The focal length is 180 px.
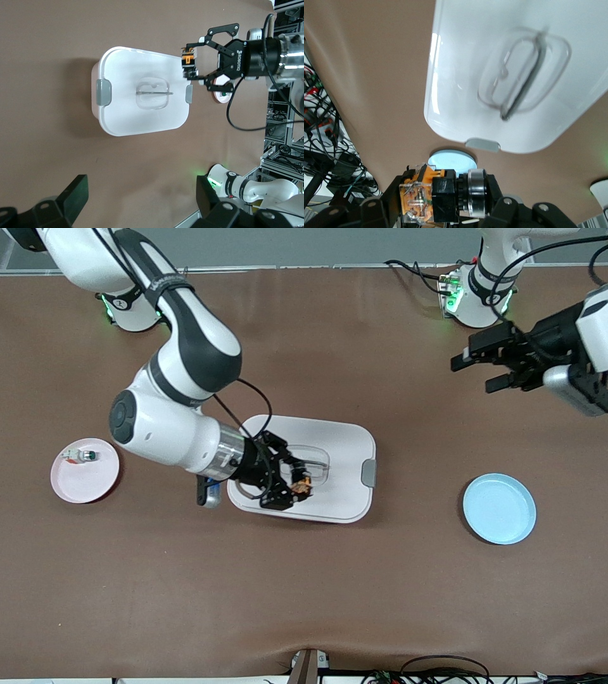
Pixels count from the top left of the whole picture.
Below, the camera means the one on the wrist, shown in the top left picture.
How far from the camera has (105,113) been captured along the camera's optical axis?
0.47 m

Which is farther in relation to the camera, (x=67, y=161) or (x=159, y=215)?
(x=159, y=215)

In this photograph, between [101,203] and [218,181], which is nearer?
[101,203]

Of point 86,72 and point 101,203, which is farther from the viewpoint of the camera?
point 101,203

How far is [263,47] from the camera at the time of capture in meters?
0.38

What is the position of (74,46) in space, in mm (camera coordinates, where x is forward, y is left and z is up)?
(541, 234, 205)

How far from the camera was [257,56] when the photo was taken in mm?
382

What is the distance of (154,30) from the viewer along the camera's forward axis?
69.8 centimetres

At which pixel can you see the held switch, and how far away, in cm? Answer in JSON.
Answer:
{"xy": [189, 61], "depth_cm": 41.2}

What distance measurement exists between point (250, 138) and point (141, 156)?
93.5 centimetres

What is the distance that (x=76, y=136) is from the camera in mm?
582

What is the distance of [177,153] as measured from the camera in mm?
876

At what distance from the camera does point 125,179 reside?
2.355 feet

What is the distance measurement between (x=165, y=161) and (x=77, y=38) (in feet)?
1.95

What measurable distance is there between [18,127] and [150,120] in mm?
360

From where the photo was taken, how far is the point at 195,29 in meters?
0.83

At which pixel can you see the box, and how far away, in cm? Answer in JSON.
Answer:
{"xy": [137, 72], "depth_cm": 50.8}

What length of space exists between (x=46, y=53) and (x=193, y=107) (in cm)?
64.0

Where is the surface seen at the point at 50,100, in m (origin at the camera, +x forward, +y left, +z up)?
(0.524, 0.296, 0.045)
